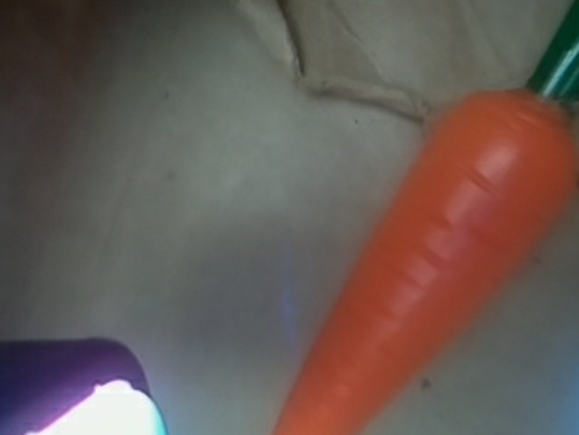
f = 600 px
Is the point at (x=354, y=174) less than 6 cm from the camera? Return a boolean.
false
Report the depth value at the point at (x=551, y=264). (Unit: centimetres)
12.0 cm
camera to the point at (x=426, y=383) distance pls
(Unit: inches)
4.8 in
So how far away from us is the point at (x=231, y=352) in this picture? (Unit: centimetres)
12.5 cm
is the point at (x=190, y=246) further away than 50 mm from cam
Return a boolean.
true
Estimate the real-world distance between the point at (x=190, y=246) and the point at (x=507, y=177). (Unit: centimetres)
6.5 cm
